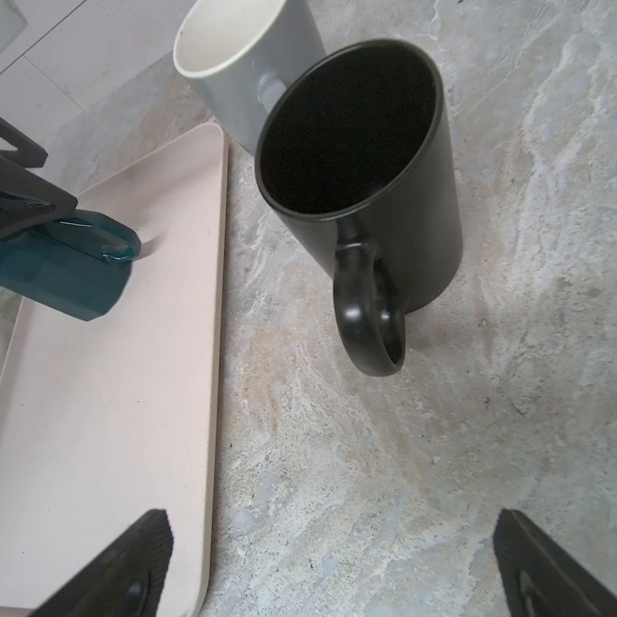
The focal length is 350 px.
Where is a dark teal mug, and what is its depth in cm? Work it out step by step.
Location: (65, 262)
Edges: (26, 297), (60, 219)
Apparent size = √((60 - 26)² + (297 - 219)²) = 85 px
Physical size ≈ 6.8 cm
Depth = focal length × physical size / apparent size = 350 × 6.8 / 85 = 28.0 cm
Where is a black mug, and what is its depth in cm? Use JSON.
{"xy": [400, 213], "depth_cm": 13.3}
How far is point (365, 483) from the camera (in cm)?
19.0
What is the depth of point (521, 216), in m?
0.199
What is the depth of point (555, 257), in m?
0.185
